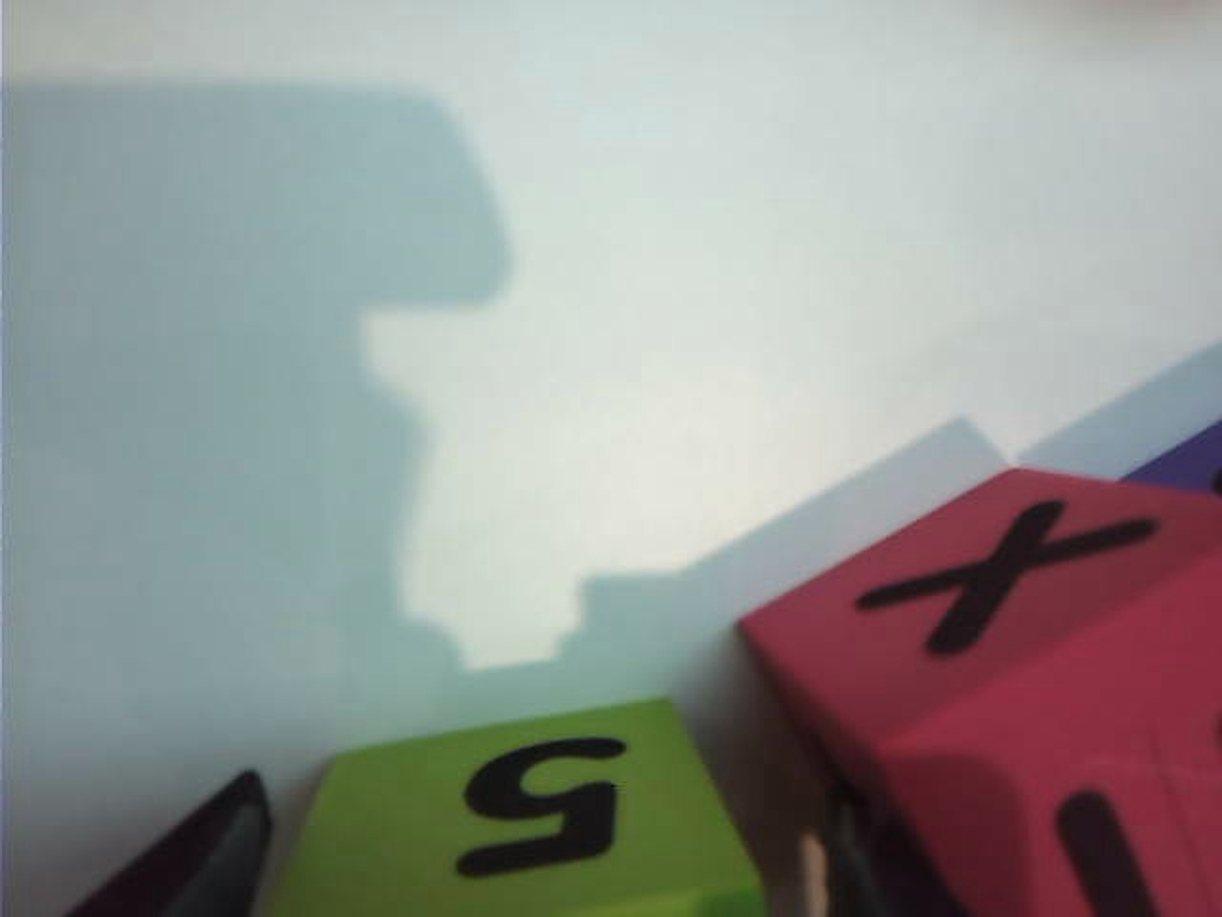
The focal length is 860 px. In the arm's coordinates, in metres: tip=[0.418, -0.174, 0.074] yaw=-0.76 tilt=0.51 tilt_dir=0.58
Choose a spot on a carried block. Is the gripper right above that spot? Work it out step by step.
Carried block: pixel (575, 812)
Going straight down, the gripper lands at: (542, 800)
Gap right in the image ≈ 0.004 m
Gap up in the image ≈ -0.003 m
Image right, in the arm's axes = (cos(yaw), sin(yaw)) = (cos(-0.76), sin(-0.76)) = (0.725, -0.689)
Image up, in the arm's axes = (-sin(yaw), cos(yaw)) = (0.689, 0.725)
Move = gap right × image right + gap up × image up = 0.004 × (0.725, -0.689) + (-0.003) × (0.689, 0.725) = (0.001, -0.005) m
Target = tip + move = (0.418, -0.174) + (0.001, -0.005) = (0.419, -0.179) m
Distance to move = √(0.001² + (-0.005)²) = 0.005 m
Lined up (within 0.02 m)? 0.005 < 0.02, so yes
